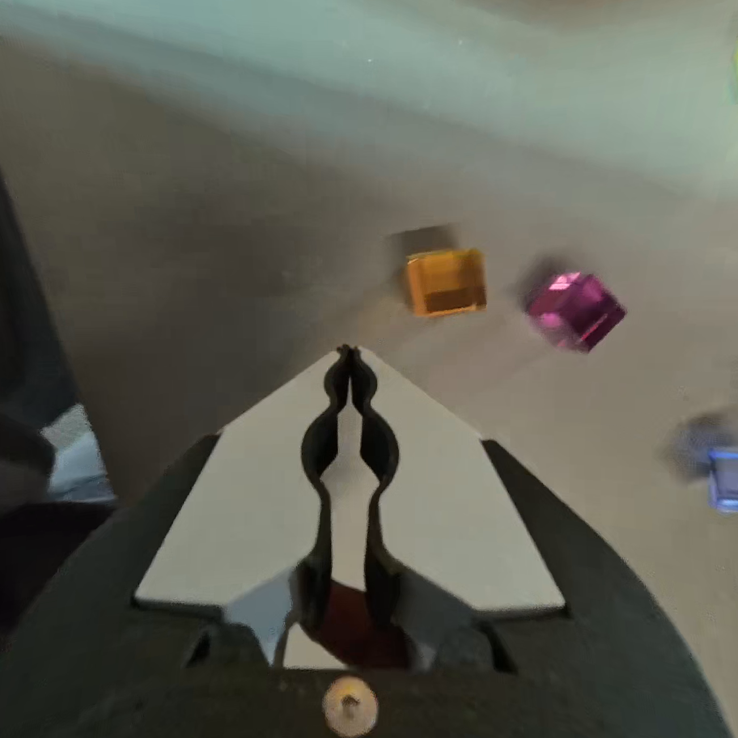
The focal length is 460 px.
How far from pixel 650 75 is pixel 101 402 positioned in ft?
0.91

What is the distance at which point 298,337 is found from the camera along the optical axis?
0.20 meters

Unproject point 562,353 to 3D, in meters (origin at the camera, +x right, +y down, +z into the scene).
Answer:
(0.091, -0.006, 0.222)

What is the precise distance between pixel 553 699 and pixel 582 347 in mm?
172

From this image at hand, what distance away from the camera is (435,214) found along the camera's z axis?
0.669 feet

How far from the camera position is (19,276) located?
0.593ft

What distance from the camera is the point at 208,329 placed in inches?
7.77

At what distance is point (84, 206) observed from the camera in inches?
7.21

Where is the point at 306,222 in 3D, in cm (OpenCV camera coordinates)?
(-2.7, -6.1, 19.7)

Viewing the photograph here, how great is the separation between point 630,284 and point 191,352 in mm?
204

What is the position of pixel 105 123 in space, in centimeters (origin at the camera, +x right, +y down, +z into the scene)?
(-10.4, -9.5, 18.0)

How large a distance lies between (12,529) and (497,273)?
222mm

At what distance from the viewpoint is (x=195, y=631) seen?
2.29 inches

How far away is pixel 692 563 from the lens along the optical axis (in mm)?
249

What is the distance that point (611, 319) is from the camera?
196mm

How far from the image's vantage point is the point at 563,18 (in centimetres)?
19.9
